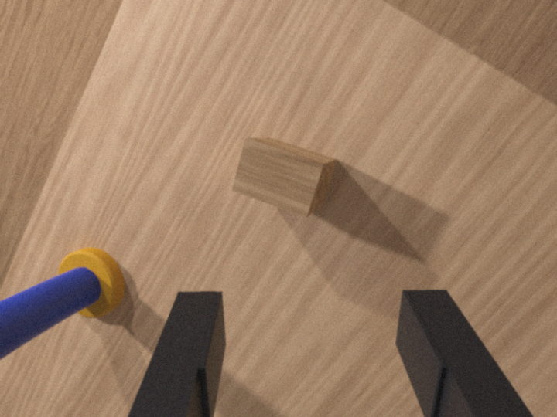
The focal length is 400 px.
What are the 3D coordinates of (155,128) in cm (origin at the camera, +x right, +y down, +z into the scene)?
(-14.2, -9.2, 46.3)

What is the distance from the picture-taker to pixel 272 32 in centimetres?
40.4

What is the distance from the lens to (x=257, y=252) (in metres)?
0.451

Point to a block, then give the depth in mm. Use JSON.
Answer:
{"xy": [283, 175], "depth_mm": 352}

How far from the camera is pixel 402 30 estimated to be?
0.369m

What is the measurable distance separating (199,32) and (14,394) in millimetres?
600

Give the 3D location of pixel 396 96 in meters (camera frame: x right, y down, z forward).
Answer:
(0.112, -0.106, 0.380)

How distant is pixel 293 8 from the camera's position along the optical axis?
394mm

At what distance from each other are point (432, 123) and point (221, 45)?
0.750 ft

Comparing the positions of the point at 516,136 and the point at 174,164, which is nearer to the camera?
the point at 516,136

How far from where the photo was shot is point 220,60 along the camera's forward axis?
1.396 ft

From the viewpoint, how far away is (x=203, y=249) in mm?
471

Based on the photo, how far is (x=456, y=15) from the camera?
104.8 centimetres

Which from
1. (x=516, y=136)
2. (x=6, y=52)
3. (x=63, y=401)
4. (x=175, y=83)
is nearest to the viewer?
(x=516, y=136)

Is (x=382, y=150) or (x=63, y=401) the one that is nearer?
(x=382, y=150)

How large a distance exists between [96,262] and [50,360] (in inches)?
7.90

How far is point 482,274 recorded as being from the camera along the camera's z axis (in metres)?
0.385

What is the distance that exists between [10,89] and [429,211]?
1686mm
